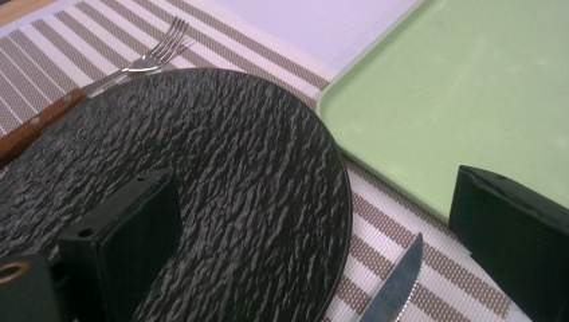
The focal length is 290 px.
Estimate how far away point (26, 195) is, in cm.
16.8
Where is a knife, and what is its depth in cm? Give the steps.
Location: (395, 285)
Opposite edges: (386, 275), (411, 291)
Apparent size = √((411 - 386)² + (291 - 275)²) = 30 px
Physical size ≈ 1.5 cm
Distance = focal length · physical size / apparent size = 290 · 1.5 / 30 = 14.5 cm
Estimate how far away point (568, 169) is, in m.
0.180
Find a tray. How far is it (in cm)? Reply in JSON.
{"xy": [470, 93], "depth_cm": 21.6}
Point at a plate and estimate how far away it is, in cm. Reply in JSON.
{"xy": [201, 175], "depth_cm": 18.5}
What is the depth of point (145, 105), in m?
0.206
